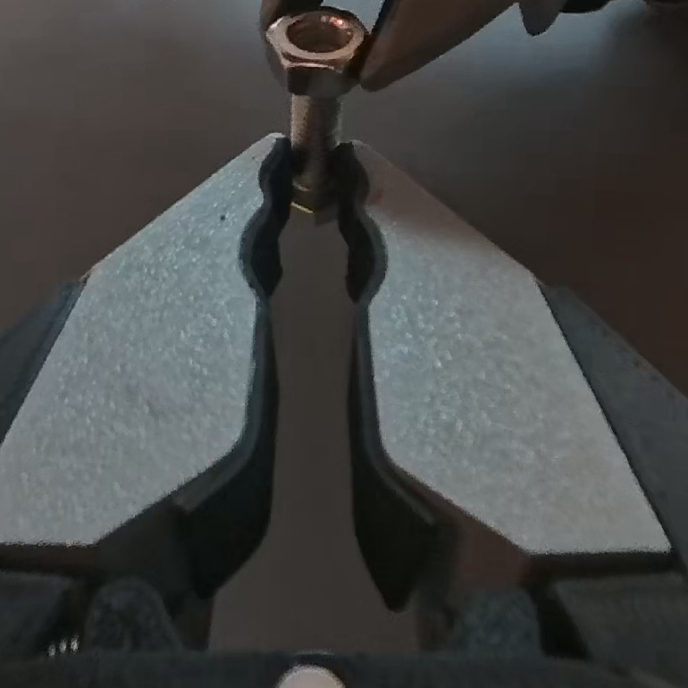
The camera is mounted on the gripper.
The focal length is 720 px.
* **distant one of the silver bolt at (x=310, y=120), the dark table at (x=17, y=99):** the dark table
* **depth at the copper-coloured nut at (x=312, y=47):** 12.0 cm
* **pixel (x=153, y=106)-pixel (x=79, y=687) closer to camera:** pixel (x=79, y=687)
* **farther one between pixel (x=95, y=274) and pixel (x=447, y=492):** pixel (x=95, y=274)
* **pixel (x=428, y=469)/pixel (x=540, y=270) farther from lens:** pixel (x=540, y=270)
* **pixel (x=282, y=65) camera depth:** 11.3 cm
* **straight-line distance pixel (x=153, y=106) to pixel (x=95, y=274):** 17.8 cm
